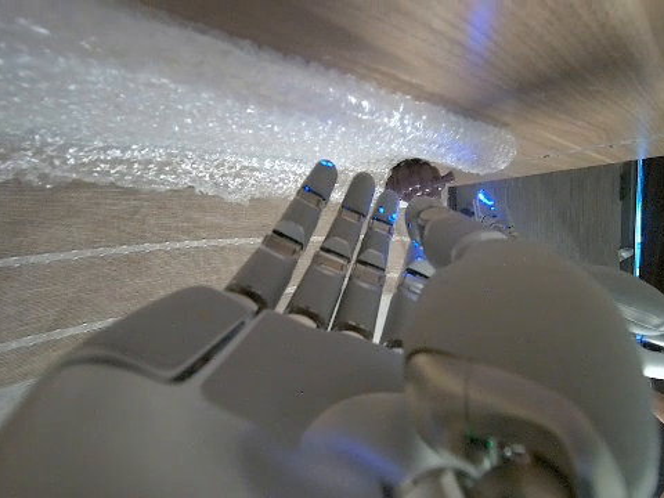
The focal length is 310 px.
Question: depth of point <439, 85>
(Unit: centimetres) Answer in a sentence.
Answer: The camera is separated from point <439, 85> by 19.3 centimeters.

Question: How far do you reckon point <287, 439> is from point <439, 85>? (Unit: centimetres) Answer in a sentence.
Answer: The distance from point <287, 439> to point <439, 85> is 20.4 centimeters.

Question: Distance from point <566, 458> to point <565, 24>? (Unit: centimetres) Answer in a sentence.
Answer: Taking depth into account, point <565, 24> and point <566, 458> are 16.9 centimeters apart.

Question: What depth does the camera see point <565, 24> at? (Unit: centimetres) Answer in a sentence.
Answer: By my estimate, point <565, 24> is 13.0 centimeters from the camera.

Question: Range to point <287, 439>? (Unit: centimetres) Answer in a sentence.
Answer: In this image, the depth of point <287, 439> is roughly 5.6 centimeters.

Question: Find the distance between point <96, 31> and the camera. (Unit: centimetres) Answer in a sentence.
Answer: Measured from the camera, point <96, 31> is 13.4 centimeters away.

